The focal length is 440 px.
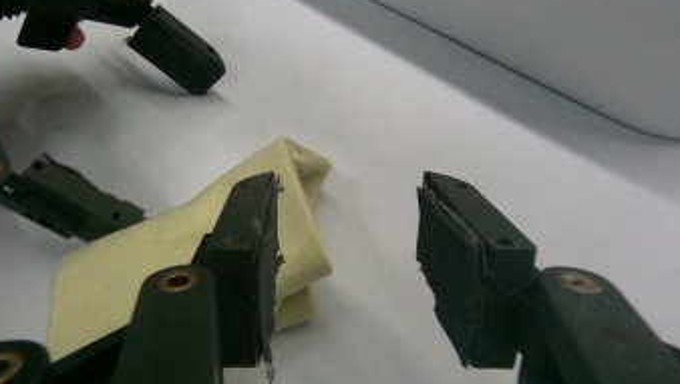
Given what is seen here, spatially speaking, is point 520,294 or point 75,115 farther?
point 75,115

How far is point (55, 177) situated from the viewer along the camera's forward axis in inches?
5.16

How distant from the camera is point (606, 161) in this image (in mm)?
182

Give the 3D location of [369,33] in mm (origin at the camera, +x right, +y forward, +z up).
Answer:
(15, 236, 86)

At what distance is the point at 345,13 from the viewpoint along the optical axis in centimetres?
24.7

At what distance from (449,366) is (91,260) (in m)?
0.111

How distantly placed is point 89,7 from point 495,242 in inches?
6.98

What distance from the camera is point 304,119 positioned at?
0.199m

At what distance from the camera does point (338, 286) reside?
0.499 feet

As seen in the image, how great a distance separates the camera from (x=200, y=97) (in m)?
0.209

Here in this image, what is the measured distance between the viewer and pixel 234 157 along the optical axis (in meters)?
0.187

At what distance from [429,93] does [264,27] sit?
0.335 ft

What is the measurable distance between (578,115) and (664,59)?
41 millimetres

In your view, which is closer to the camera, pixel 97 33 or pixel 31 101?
pixel 31 101

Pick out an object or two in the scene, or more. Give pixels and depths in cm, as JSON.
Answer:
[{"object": "cloth", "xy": [147, 242], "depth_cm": 12.0}]

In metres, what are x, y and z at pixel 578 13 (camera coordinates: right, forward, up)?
(0.090, 0.170, 0.068)

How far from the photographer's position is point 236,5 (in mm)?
256

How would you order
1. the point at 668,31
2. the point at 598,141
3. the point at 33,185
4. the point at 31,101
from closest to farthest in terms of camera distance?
the point at 33,185
the point at 668,31
the point at 598,141
the point at 31,101
